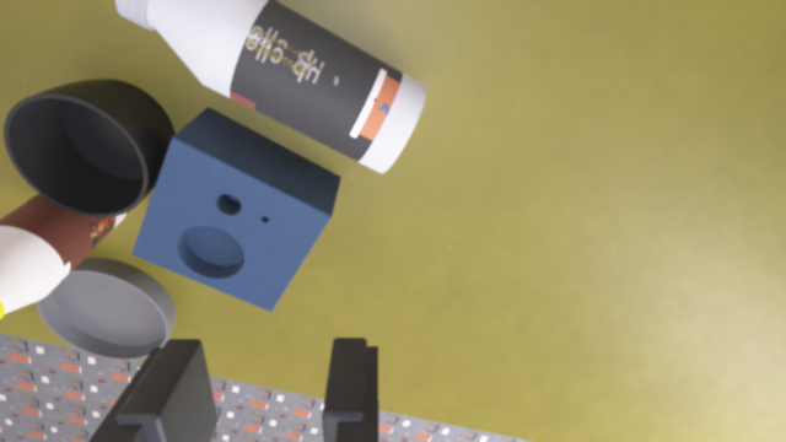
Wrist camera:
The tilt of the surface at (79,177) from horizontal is 84 degrees.
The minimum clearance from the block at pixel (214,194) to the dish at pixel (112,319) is 63 mm.
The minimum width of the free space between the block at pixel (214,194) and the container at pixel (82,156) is 4 mm.
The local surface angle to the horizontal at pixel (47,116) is 84 degrees.
